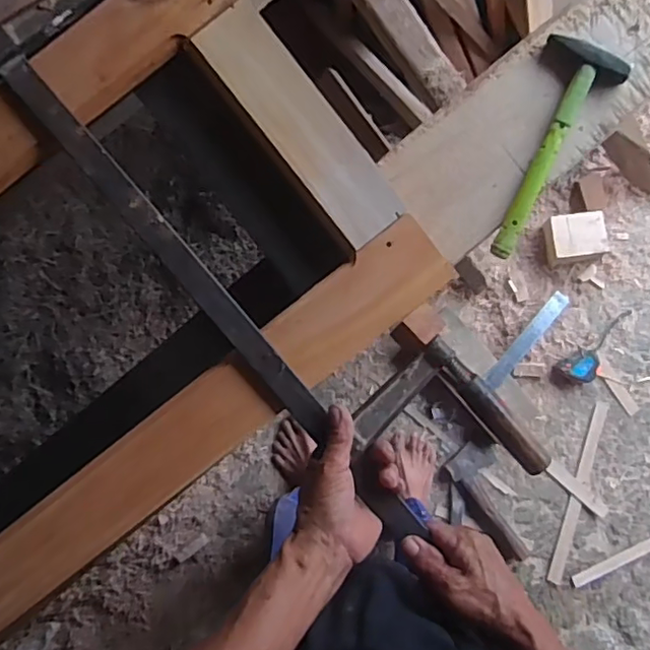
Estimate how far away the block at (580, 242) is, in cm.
129.5
